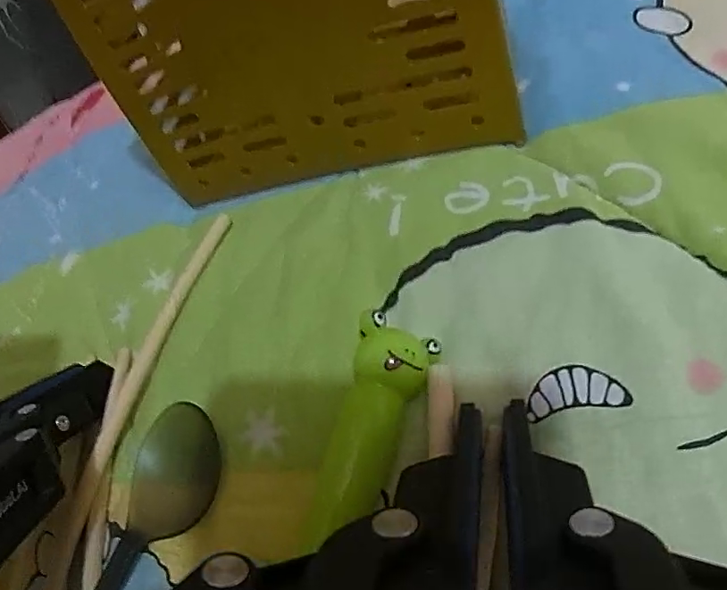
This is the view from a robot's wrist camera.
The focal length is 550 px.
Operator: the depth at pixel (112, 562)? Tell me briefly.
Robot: Estimated at 14.5 centimeters.
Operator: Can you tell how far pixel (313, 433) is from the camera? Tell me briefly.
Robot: 14.3 centimeters, roughly.
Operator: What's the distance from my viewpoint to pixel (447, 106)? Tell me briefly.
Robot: 18.4 centimeters from the camera.
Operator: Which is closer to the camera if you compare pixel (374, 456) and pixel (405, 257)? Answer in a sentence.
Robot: Pretty sure it's pixel (374, 456).
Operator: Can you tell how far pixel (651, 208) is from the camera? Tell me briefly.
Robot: Estimated at 14.4 centimeters.
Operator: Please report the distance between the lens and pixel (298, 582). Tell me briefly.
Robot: Maybe 7.8 centimeters.
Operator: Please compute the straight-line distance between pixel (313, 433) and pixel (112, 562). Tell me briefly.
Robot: Approximately 8.2 centimeters.
